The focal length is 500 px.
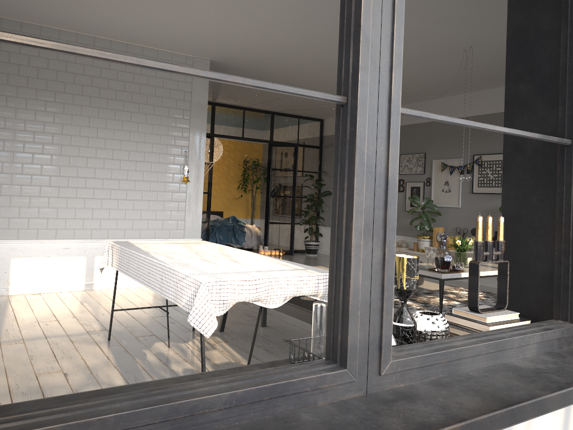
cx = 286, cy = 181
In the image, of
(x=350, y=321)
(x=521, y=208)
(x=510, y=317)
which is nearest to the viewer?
(x=350, y=321)

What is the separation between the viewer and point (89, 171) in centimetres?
582

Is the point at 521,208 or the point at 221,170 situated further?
the point at 221,170

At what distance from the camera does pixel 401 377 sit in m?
1.07

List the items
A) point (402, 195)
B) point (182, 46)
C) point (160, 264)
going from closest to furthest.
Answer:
point (160, 264)
point (182, 46)
point (402, 195)

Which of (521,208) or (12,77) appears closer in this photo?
(521,208)

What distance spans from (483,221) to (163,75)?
5.15 m

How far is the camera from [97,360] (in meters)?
3.44

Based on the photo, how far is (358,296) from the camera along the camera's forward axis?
996 mm

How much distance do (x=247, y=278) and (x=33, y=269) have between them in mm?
4068

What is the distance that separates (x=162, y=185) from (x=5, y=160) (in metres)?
1.76

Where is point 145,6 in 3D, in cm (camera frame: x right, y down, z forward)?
(-138, -171, 485)

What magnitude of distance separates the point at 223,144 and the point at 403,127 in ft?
17.2

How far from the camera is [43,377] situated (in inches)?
122

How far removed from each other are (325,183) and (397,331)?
32.0ft

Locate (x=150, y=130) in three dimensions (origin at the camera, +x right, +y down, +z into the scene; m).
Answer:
(-1.71, -0.64, 6.21)

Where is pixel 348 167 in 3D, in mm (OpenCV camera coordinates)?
(127, -29, 1011)

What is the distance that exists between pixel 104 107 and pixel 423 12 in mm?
3756

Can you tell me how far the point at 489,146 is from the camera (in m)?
7.58

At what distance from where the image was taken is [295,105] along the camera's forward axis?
9.67 meters

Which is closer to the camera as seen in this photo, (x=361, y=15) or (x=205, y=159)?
(x=361, y=15)

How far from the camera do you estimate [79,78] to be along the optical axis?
576 cm

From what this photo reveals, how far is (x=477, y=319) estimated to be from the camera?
57.0 inches
